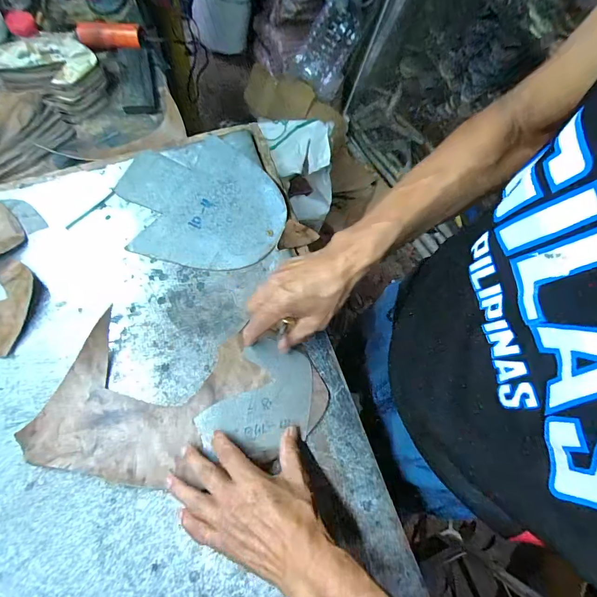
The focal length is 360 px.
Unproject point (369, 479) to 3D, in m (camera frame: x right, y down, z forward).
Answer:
(0.078, 0.198, 0.397)

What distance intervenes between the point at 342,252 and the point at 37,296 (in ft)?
1.244

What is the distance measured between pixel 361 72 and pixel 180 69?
86.7 centimetres

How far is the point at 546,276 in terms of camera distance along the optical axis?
0.738 feet

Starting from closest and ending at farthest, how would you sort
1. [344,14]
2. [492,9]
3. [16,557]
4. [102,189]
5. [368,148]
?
[16,557], [102,189], [492,9], [344,14], [368,148]

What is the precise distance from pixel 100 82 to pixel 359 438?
26.19 inches

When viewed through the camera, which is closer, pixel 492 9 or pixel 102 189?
pixel 102 189

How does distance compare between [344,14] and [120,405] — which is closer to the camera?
[120,405]

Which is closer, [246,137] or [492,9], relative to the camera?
[246,137]

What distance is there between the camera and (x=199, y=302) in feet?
1.525

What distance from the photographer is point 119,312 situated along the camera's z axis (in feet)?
1.485

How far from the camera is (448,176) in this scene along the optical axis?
0.359 metres

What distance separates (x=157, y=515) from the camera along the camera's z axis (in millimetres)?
375

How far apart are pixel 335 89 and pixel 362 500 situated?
66.89 inches

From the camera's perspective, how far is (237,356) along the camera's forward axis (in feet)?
1.414

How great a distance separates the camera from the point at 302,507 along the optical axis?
0.318 m

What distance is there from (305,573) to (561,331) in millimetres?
257

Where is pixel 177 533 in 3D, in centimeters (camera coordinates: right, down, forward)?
(-12.3, 24.0, 36.9)

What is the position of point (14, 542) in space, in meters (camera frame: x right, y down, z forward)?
(-0.280, 0.241, 0.357)

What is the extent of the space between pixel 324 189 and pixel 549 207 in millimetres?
1121

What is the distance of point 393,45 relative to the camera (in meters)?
1.575

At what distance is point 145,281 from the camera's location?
0.470 meters

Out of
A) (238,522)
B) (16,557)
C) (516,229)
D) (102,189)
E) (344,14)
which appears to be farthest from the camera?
(344,14)
